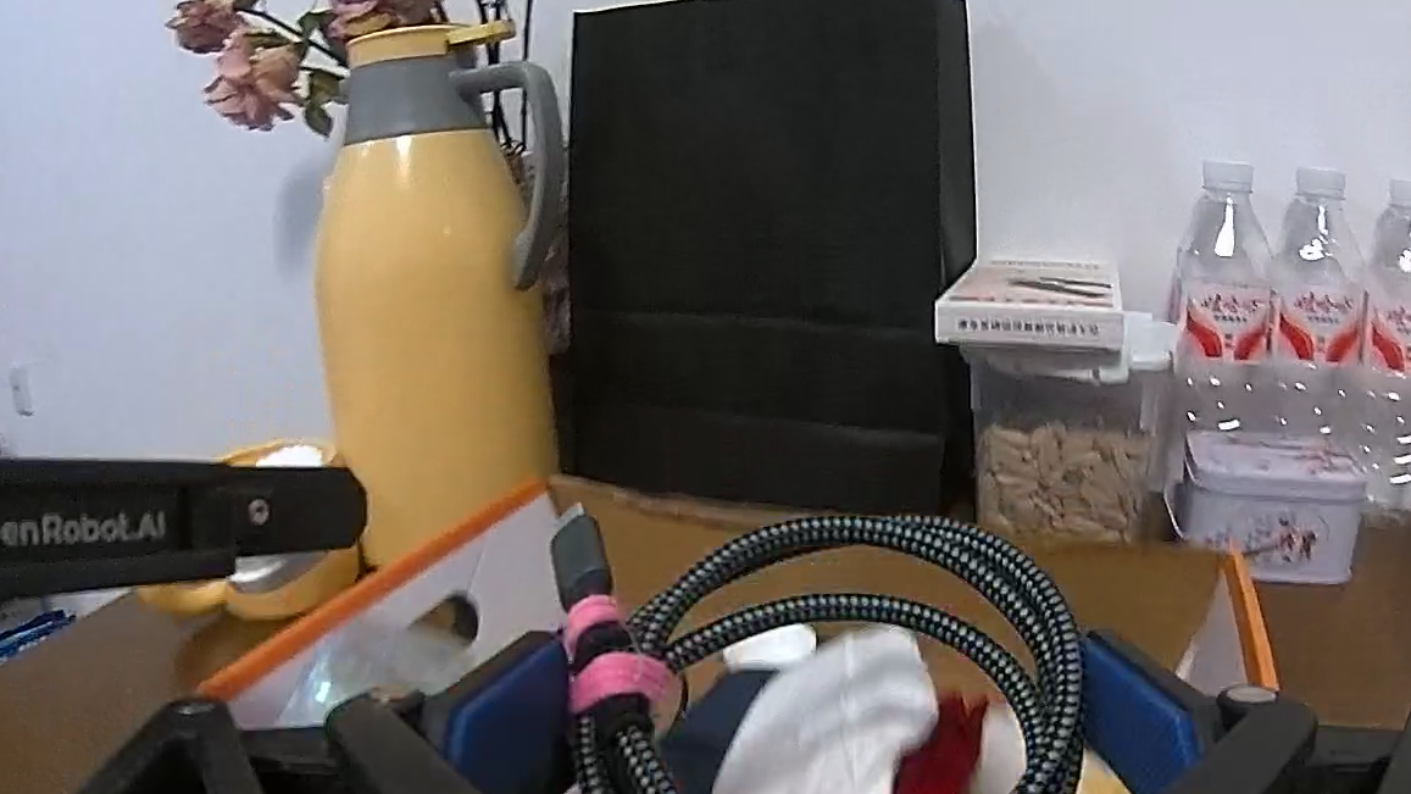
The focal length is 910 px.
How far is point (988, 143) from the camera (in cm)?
58.1
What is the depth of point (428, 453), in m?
0.473
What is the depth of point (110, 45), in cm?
83.0
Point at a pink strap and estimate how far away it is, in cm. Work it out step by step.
Pixel: (607, 676)
Endpoints: (569, 687), (668, 669)
Apparent size = sqrt((668 - 569)^2 + (687 - 669)^2) = 101 px
Actual size ≈ 1.5 cm
Depth = focal length * actual size / apparent size = 910 * 1.5 / 101 = 13.5 cm
